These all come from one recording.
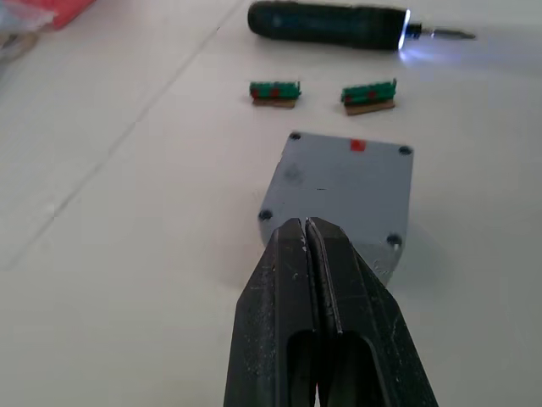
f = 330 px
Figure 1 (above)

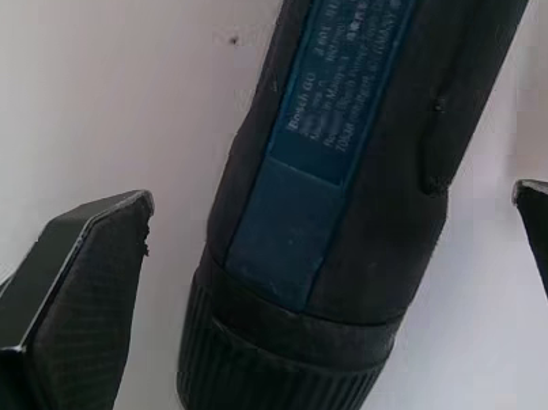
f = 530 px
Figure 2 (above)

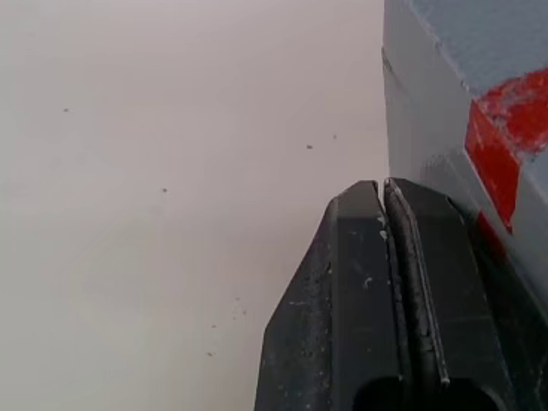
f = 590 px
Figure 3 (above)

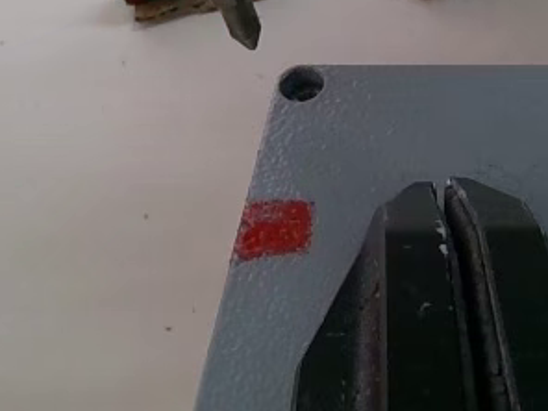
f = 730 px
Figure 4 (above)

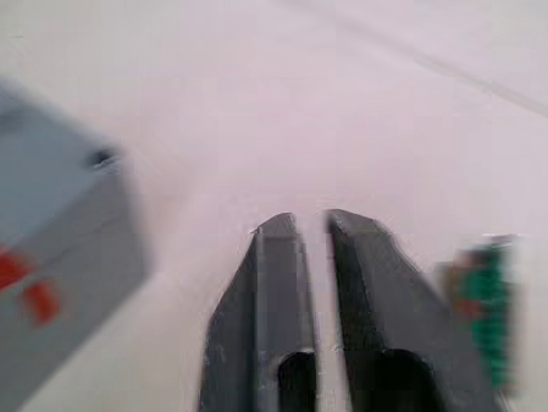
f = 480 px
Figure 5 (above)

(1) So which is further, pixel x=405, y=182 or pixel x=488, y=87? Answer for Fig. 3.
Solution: Pixel x=405, y=182 is farther.
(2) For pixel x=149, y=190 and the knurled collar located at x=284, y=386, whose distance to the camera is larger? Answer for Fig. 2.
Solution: Pixel x=149, y=190 is farther.
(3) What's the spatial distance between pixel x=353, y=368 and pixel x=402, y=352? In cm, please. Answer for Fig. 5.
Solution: Best guess: 1.1 centimetres.
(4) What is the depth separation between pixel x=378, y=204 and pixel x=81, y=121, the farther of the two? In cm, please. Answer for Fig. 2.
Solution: Around 3.6 centimetres deeper.
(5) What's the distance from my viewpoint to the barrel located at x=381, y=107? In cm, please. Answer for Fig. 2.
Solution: Its depth is about 7.3 centimetres.
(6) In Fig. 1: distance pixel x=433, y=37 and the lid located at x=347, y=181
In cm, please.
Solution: Looks like 26.9 centimetres.
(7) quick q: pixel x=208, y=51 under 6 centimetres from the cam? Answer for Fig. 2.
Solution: no
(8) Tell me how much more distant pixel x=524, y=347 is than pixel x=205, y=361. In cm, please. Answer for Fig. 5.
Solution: Approximately 7.7 centimetres.
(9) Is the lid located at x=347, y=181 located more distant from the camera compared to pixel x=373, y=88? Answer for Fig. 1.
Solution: no
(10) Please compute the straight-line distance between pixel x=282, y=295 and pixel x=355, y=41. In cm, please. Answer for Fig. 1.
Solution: The distance is about 34.4 centimetres.
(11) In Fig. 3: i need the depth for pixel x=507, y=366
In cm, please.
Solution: It's about 6.1 centimetres away.
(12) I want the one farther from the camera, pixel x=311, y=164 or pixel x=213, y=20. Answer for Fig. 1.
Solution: Pixel x=213, y=20 is farther.
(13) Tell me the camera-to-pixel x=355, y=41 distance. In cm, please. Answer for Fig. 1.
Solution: Estimated at 34.3 centimetres.
